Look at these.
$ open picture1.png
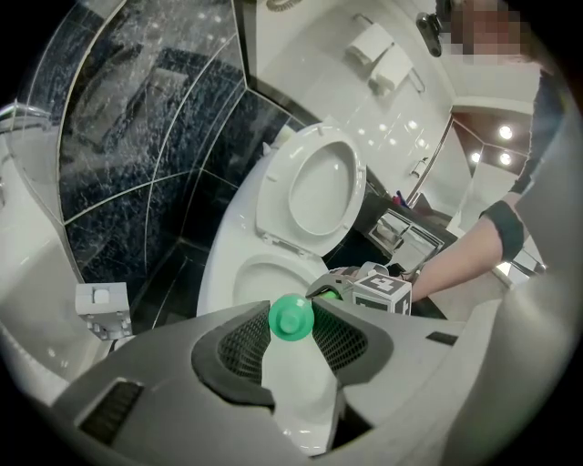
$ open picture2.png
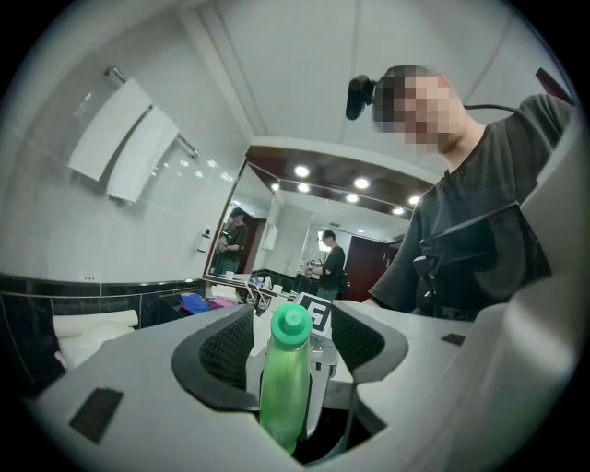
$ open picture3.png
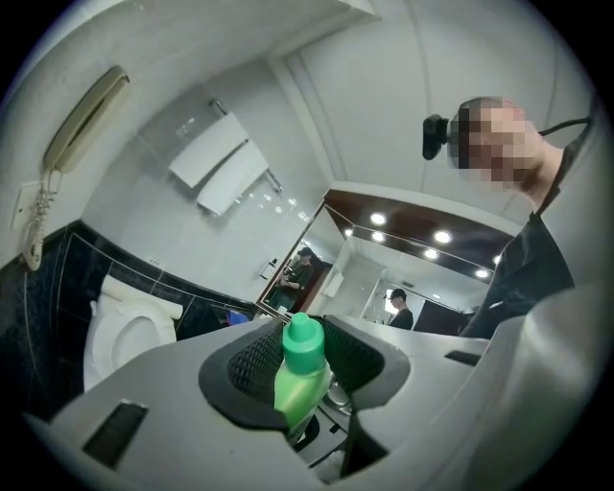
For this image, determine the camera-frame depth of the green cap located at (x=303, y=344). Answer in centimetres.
9.5

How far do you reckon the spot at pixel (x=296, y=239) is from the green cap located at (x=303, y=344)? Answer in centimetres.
111.8

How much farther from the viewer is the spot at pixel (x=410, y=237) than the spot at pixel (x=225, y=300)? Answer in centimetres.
15.3

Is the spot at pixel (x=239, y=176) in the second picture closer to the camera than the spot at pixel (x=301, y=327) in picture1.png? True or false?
False

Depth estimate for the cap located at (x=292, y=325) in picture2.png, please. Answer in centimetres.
10.1

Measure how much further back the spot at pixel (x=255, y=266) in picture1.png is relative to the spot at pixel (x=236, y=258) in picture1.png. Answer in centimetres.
11.0

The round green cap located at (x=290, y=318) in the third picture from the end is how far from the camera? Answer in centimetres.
9.4

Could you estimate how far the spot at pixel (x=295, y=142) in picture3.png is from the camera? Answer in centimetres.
88.0

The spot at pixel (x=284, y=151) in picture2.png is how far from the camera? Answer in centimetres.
103.9

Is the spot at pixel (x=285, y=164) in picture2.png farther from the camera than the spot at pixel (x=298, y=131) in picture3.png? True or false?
True

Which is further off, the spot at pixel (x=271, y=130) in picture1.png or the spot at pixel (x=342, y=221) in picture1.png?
spot at pixel (x=271, y=130) in picture1.png

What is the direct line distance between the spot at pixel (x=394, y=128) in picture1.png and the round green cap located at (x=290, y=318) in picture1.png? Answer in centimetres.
101.7

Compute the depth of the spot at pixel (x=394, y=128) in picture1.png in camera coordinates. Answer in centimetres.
56.9

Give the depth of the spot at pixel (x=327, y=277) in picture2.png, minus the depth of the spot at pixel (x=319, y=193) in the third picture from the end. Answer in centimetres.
171.8

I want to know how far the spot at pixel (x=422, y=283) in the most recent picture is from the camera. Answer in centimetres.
183.1

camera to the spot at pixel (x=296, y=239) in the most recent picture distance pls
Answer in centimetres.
120.7

